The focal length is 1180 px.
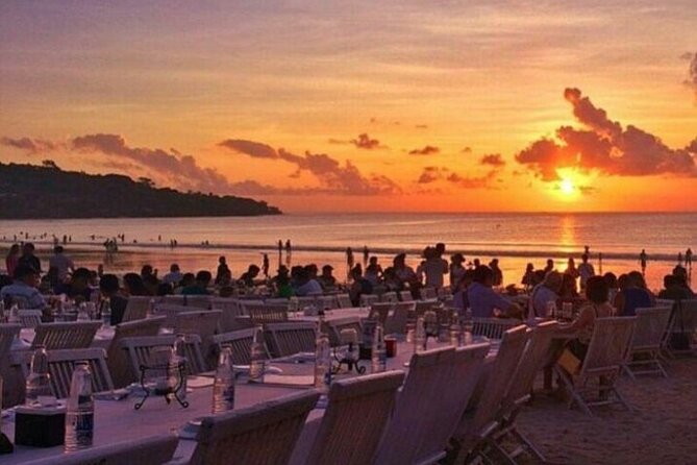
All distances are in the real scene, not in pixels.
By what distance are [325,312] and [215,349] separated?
173 inches

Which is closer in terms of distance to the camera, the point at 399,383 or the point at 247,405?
the point at 399,383

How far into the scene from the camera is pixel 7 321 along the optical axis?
9117mm

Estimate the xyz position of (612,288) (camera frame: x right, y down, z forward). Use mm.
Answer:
(3516, 744, 15766)

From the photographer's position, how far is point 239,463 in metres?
2.96

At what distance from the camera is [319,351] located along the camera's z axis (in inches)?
224

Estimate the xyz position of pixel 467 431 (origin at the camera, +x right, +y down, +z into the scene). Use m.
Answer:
(0.61, 1.02, 6.10)

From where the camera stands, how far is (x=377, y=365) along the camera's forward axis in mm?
6281

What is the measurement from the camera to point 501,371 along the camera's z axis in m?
6.21

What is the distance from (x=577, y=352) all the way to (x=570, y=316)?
42.6 inches

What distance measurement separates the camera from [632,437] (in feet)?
29.1

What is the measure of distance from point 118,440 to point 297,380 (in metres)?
1.80

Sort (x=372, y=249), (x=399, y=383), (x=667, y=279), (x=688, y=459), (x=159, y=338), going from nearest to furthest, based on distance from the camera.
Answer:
(x=399, y=383) < (x=159, y=338) < (x=688, y=459) < (x=667, y=279) < (x=372, y=249)

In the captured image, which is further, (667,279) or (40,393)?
(667,279)

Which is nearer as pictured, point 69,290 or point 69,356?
point 69,356

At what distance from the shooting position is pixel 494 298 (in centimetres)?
1117

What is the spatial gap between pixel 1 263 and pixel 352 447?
42501 millimetres

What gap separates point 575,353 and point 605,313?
921mm

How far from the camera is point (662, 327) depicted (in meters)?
12.6

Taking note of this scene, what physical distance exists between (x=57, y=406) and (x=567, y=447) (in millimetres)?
5201

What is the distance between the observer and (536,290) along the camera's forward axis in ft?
39.9

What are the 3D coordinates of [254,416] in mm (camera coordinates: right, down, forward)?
(-234, 459, 2953)

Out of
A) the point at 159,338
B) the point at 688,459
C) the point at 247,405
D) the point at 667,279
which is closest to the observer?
the point at 247,405
